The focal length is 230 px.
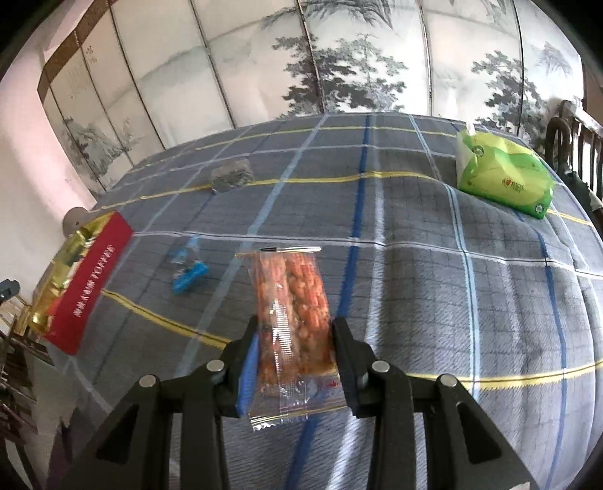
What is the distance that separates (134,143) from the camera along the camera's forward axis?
3.813ft

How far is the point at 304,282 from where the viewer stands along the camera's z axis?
12.8 cm

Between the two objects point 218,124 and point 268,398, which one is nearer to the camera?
point 268,398

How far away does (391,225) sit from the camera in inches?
7.92

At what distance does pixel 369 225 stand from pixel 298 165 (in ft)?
0.56

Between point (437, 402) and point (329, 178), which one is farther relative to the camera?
point (329, 178)

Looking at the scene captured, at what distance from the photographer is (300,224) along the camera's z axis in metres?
0.23

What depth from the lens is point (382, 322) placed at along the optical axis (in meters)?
0.14

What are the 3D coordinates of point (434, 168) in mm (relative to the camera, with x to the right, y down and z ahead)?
(188, -127, 258)

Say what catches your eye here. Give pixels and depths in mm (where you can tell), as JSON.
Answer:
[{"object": "dark clear packet", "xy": [231, 175]}, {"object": "green tissue pack", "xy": [501, 176]}, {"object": "blue-wrapped candy", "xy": [189, 277], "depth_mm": 204}]

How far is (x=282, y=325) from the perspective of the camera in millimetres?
113

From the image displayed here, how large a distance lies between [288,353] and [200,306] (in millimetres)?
116

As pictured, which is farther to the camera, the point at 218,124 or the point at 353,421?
the point at 218,124

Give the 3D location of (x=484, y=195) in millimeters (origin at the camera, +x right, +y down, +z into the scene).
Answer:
(214, -75, 192)

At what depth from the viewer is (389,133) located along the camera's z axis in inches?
13.99

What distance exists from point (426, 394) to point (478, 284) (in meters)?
0.13

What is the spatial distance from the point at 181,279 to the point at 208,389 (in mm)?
165

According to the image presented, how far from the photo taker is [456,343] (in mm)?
121
